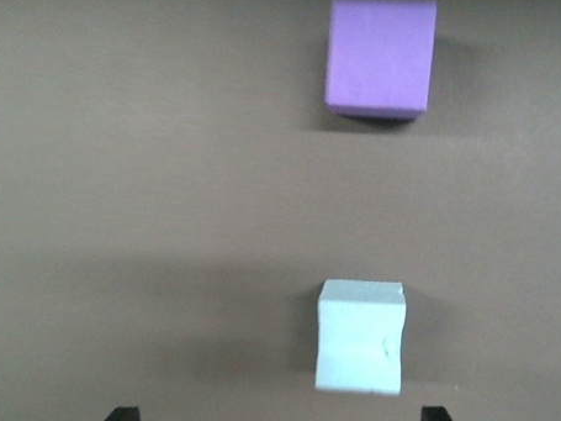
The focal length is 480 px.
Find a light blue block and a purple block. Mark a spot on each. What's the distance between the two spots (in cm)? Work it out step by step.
Light blue block: pixel (361, 314), depth ~ 29.4 cm
Purple block: pixel (380, 37), depth ~ 28.1 cm
Offset in the image plane ~ 16.5 cm
Depth offset = 29.4 - 28.1 = 1.3 cm
Total distance = sqrt(offset in the image plane**2 + depth offset**2) = sqrt(16.5**2 + 1.3**2) = 16.6 cm
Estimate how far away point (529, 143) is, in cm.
33.2
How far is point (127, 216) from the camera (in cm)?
38.5
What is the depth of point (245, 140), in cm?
36.1
